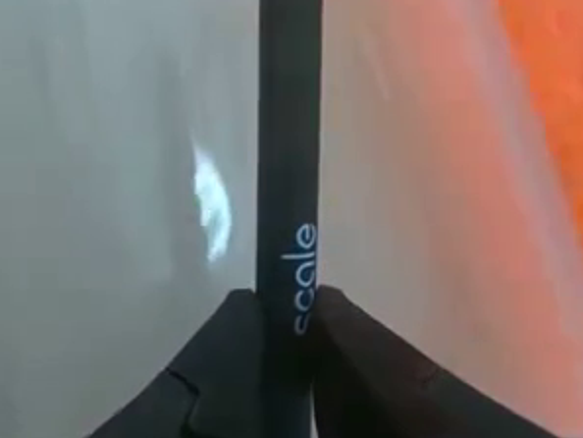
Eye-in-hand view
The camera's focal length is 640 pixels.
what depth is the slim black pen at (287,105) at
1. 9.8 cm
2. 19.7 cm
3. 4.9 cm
1. 9.8 cm

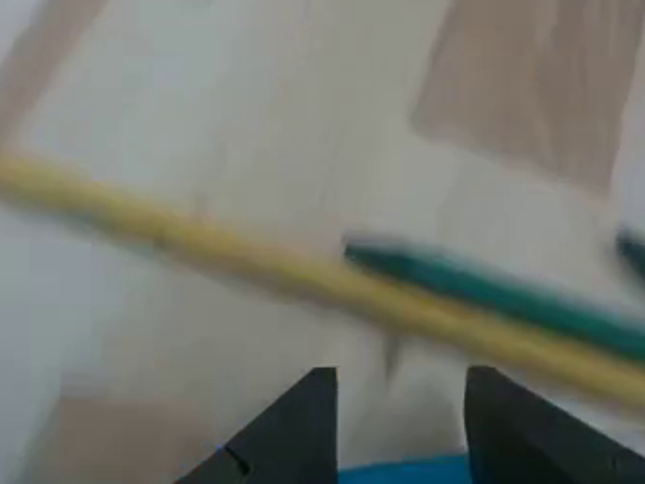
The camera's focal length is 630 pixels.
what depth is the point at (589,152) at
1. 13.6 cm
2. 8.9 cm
1. 13.6 cm

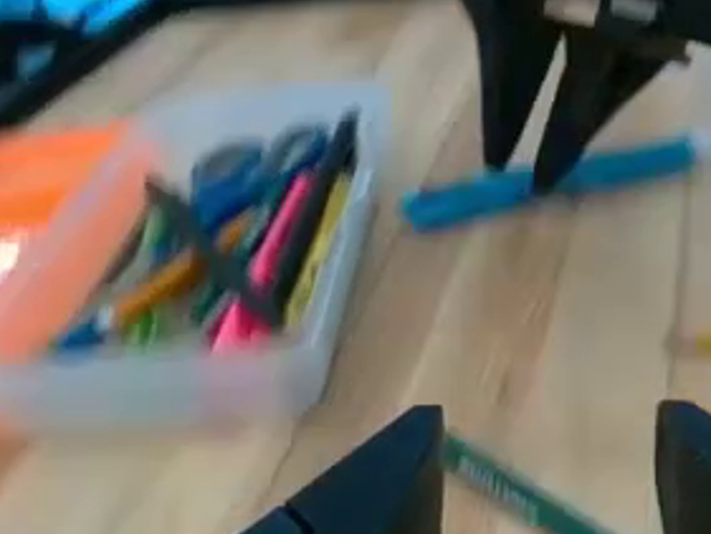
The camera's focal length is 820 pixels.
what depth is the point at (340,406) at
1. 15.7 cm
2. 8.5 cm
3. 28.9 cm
3. 28.9 cm

